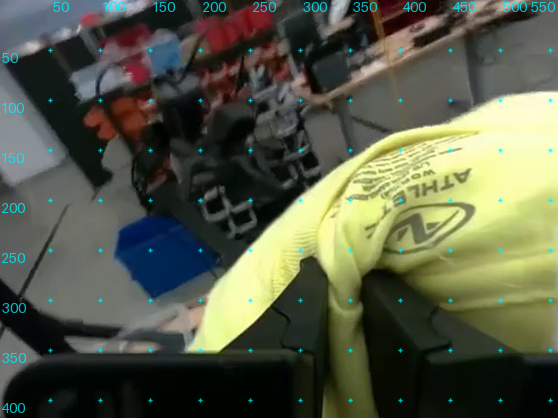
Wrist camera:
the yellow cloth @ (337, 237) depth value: 0.10 m
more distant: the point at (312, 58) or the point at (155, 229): the point at (155, 229)
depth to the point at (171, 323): 0.74 m
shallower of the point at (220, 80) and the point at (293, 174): the point at (220, 80)
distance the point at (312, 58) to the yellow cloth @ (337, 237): 2.41 m
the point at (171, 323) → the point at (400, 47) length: 2.61 m
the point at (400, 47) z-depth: 2.66 m
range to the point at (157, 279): 2.56 m
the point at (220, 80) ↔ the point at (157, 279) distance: 1.36 m
